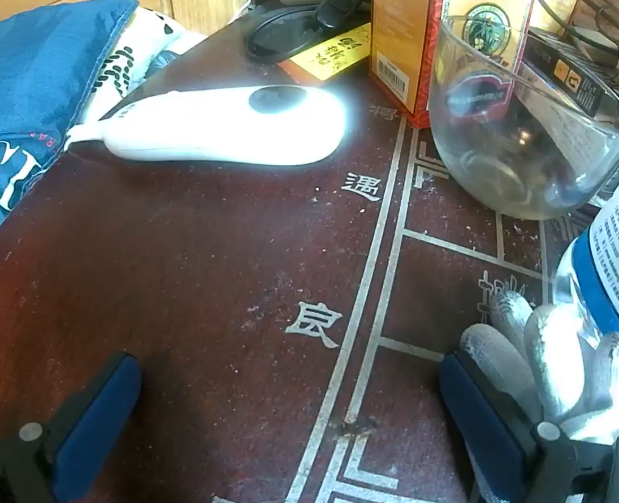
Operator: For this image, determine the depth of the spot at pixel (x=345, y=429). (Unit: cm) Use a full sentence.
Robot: Seen from the camera, the spot at pixel (x=345, y=429) lies at a depth of 10.1cm.
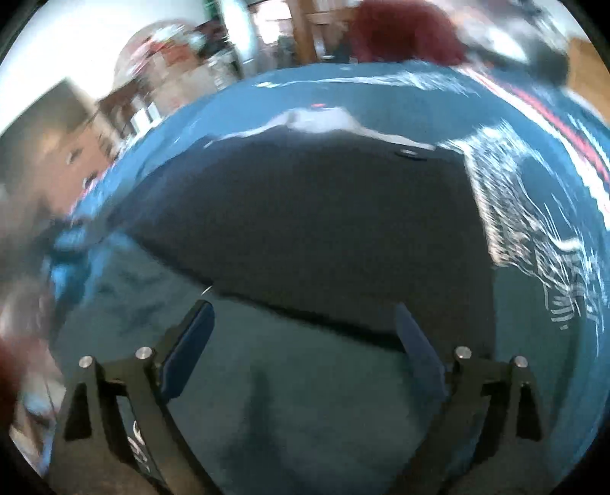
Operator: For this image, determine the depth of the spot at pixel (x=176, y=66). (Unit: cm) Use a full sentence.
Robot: Seen from the camera, the spot at pixel (x=176, y=66) lies at a depth of 113.4cm.
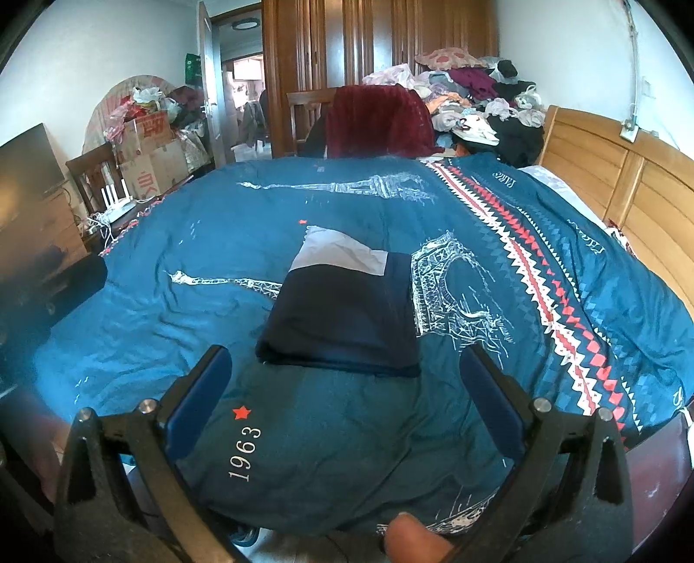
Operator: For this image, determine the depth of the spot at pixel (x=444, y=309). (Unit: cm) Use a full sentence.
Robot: Seen from the camera, the spot at pixel (x=444, y=309) lies at a depth of 49.5cm.
